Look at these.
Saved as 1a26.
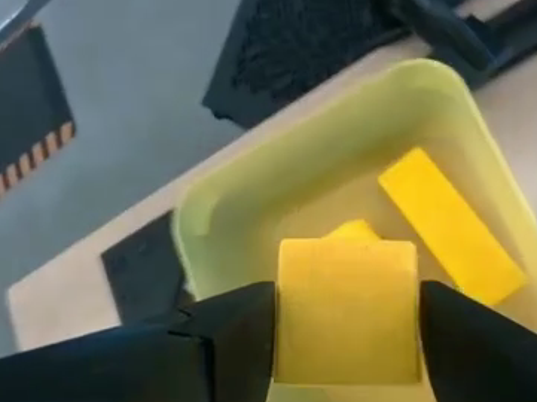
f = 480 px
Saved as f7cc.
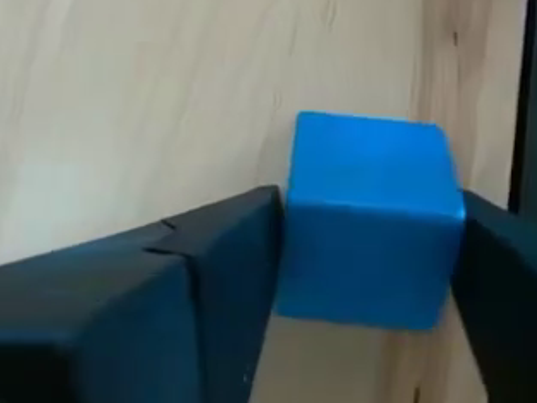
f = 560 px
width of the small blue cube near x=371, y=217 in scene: 0.03m
